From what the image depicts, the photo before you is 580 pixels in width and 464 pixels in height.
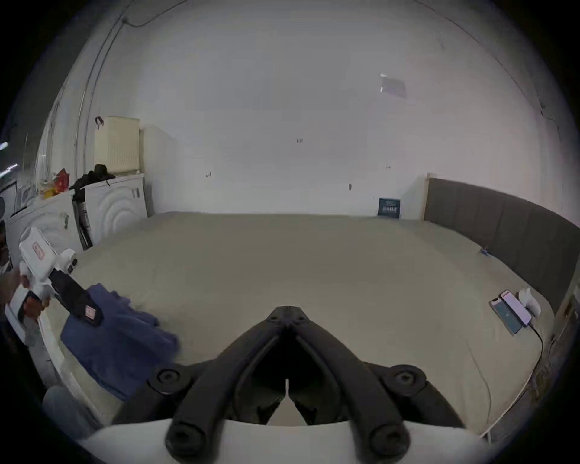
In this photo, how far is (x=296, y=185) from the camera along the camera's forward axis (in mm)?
1091

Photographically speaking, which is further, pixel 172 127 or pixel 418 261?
pixel 172 127

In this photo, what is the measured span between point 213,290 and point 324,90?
1.239 meters

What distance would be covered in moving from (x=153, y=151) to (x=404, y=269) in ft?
5.877

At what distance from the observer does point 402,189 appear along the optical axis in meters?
1.036

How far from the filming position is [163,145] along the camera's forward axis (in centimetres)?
102.7

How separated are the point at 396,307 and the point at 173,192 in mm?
1521

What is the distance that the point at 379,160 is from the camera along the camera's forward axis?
0.991m

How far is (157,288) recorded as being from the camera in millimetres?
344

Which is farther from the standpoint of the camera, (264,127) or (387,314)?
(264,127)

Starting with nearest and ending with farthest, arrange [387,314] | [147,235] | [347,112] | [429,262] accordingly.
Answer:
[387,314] → [429,262] → [147,235] → [347,112]

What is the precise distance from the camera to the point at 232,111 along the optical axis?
93.9 centimetres

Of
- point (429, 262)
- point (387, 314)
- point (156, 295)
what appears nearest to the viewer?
point (387, 314)

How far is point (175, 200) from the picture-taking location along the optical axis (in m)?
1.174

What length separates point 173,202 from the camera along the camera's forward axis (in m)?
1.180

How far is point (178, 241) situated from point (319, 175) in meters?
0.887

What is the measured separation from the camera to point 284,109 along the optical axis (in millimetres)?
924

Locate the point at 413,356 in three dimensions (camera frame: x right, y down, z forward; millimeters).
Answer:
(208, 209, 190)

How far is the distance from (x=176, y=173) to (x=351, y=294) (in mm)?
1397

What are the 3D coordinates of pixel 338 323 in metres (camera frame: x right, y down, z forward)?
(0.090, 0.171, 0.284)

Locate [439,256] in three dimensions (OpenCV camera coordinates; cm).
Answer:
(56.3, 8.9, 48.4)

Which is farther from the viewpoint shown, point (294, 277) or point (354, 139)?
point (354, 139)

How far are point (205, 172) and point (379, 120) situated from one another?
1.263m
